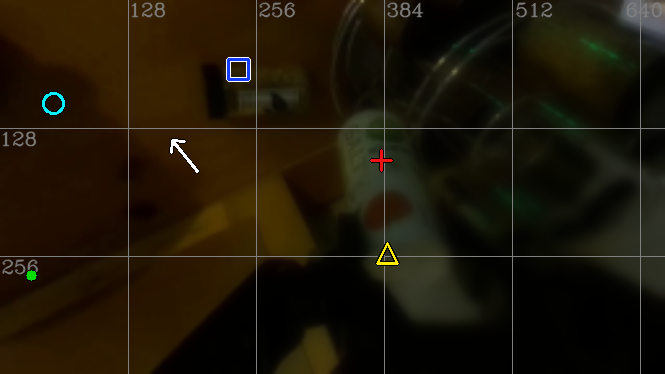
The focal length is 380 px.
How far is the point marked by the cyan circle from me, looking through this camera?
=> 0.303 m
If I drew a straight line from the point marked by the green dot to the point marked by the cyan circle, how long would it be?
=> 0.207 m
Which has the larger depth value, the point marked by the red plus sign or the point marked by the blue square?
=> the point marked by the blue square
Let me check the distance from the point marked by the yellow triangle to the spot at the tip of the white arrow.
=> 0.280 m
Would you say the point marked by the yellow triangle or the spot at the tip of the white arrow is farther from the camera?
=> the spot at the tip of the white arrow
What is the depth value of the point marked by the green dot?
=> 0.399 m
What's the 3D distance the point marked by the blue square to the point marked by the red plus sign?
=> 0.197 m
